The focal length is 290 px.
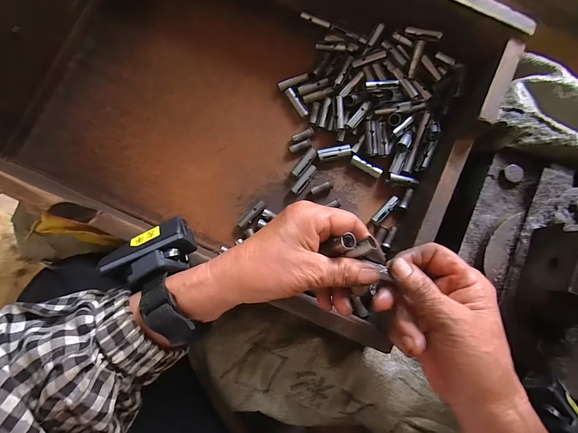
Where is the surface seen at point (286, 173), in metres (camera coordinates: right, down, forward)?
(-0.003, -0.050, 0.336)

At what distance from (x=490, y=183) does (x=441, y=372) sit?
203 mm

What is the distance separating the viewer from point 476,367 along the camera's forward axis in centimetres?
19.3

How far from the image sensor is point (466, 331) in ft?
0.65

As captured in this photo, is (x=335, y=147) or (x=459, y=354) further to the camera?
(x=335, y=147)

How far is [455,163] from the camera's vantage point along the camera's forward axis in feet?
0.94

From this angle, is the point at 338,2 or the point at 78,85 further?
the point at 338,2

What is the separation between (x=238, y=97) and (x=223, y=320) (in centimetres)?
25.7

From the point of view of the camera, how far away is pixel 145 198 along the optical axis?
330 mm

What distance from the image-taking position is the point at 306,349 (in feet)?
1.07

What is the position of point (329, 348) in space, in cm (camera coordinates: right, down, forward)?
(4.4, 14.4, 32.0)

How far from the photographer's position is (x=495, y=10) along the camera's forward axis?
271mm

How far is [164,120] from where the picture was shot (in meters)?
0.34

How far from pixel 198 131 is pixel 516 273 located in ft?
1.17

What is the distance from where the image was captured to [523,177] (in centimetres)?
30.3

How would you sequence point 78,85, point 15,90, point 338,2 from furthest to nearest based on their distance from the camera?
1. point 338,2
2. point 78,85
3. point 15,90

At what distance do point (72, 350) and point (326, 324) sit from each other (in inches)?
7.64

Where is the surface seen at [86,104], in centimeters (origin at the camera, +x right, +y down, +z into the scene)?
(-23.1, -12.8, 33.5)

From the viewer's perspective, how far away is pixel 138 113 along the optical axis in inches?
13.32

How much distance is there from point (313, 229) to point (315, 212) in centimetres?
1.3

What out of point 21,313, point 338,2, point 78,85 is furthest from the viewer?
point 338,2

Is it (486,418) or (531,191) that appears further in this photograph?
(531,191)

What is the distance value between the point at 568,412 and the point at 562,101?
0.29 meters
